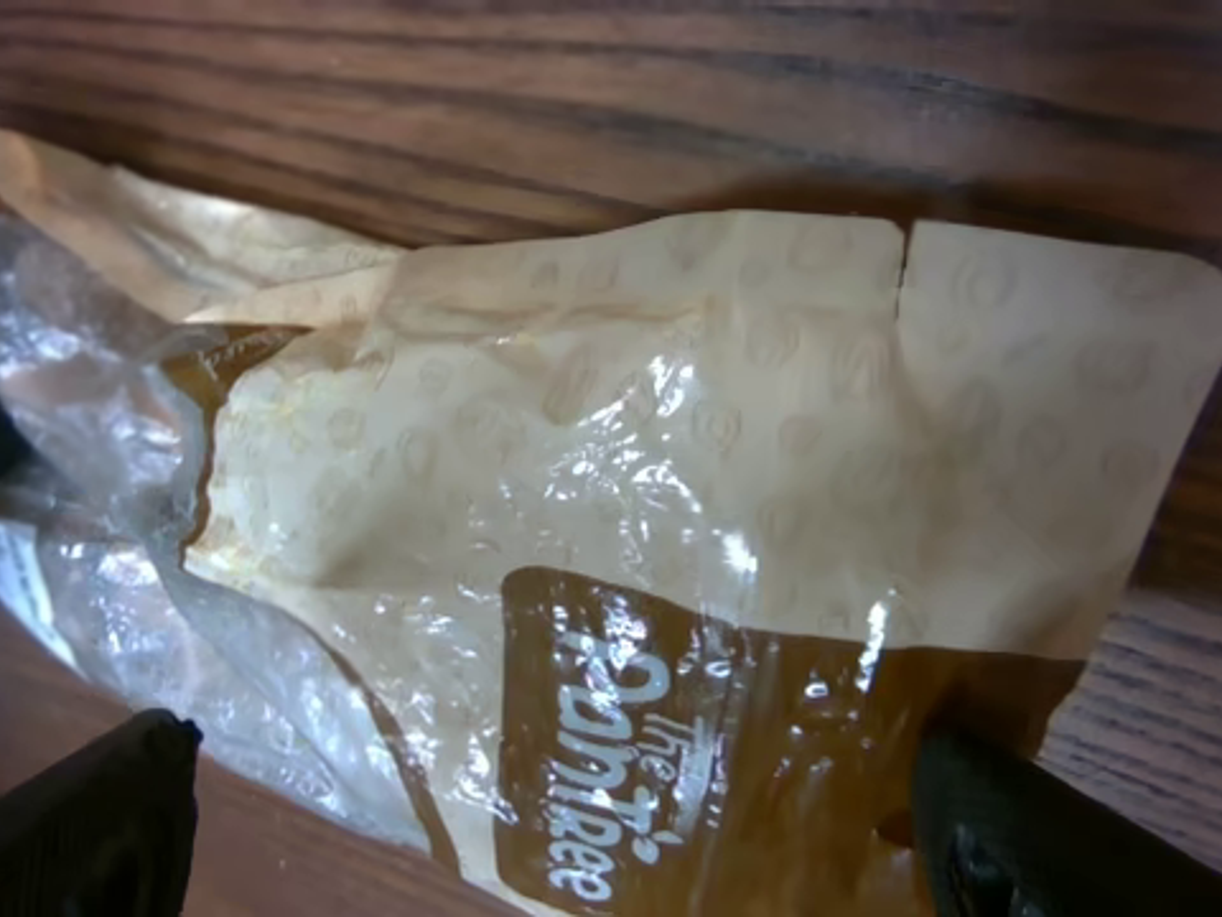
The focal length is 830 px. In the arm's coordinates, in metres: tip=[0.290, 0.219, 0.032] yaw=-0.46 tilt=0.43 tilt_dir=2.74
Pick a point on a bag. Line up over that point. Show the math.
Bag: pixel (607, 510)
Where the gripper would land: (611, 694)
Error right in the image ≈ -0.003 m
Error up in the image ≈ 0.024 m
Image right, in the arm's axes = (cos(yaw), sin(yaw)) = (cos(-0.46), sin(-0.46)) = (0.896, -0.444)
Image up, in the arm's axes = (-sin(yaw), cos(yaw)) = (0.444, 0.896)
Move = error right * image right + error up * image up = -0.003 * (0.896, -0.444) + 0.024 * (0.444, 0.896) = (0.008, 0.023) m
Goal = tip + move = (0.290, 0.219) + (0.008, 0.023) = (0.298, 0.242) m
Distance to move = sqrt(0.008^2 + 0.023^2) = 0.024 m
Lined up already (within 0.02 m)? 0.024 >= 0.02, so no
